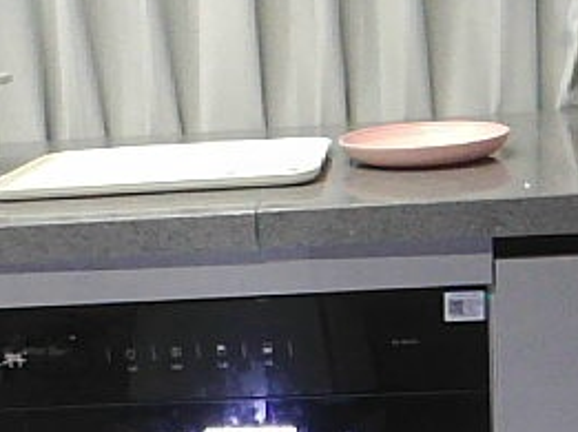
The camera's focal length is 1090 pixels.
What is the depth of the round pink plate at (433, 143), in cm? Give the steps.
True span ≈ 18.4 cm
Endpoints: (346, 148), (503, 140)
Span in pixels = √((503 − 346)² + (148 − 140)²) = 157 px
Depth = focal length × true span ÷ span in pixels = 1090 × 18.4 ÷ 157 = 127.7 cm
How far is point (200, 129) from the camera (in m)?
1.679
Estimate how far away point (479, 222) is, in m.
1.017
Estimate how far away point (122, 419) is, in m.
1.121
